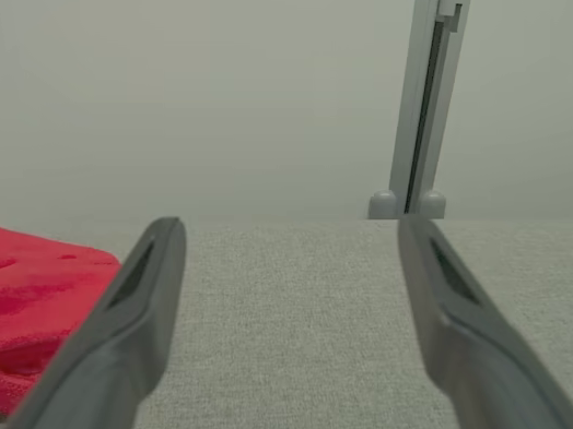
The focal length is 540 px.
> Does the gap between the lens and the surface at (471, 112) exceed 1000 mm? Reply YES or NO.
NO
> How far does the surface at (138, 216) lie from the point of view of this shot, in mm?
751
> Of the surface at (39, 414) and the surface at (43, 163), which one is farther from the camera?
surface at (43, 163)
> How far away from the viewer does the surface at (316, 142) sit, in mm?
724
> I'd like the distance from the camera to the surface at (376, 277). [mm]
363
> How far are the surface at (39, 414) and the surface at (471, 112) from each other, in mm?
733
